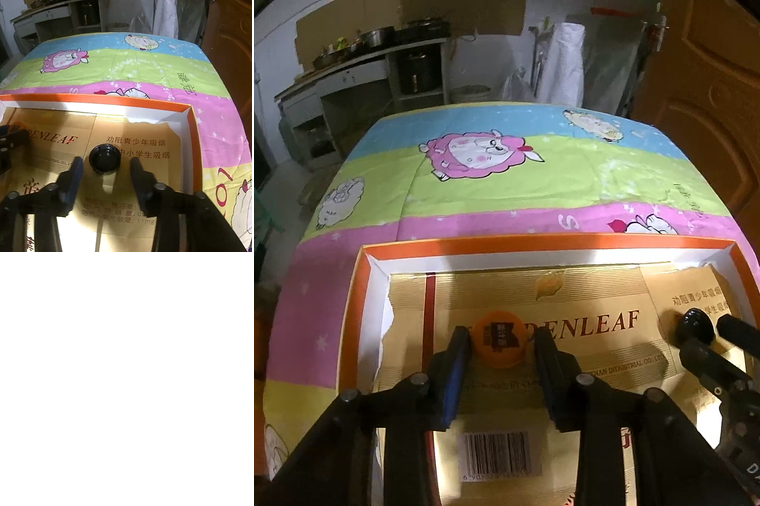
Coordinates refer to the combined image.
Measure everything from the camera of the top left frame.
<question>More than 7 cm wide: is that true of the black bottle cap at (104, 158)?</question>
<answer>nope</answer>
<question>Let me know the depth of the black bottle cap at (104, 158). Report lengths in cm. No need to be exact.</question>
<answer>13</answer>
<question>Distance of the table cloth at (132, 65) from the lens in cm? No need to be exact.</question>
<answer>24</answer>
